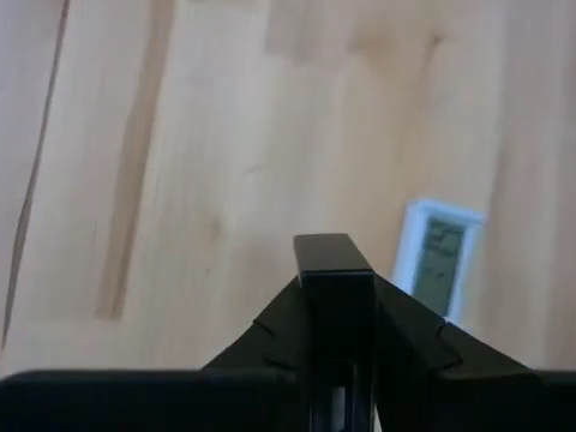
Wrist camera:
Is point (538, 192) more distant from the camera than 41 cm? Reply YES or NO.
NO
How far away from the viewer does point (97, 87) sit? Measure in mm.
The camera is 171 mm from point (97, 87).
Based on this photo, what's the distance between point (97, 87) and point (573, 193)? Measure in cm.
They're about 25.0 cm apart.
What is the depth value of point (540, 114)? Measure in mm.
Somewhere near 210 mm.
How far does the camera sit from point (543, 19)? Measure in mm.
It's roughly 213 mm from the lens.
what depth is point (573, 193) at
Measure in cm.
Around 21.1 cm.
